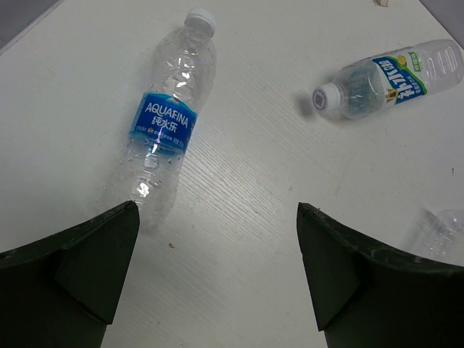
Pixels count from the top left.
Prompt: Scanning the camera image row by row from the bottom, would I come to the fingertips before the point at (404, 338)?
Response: No.

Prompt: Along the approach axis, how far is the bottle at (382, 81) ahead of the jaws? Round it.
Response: Close to 8 inches.

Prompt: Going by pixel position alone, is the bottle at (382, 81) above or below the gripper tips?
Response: The bottle at (382, 81) appears above the gripper tips in the camera image.

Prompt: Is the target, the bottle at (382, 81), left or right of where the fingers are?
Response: Hmm, right.

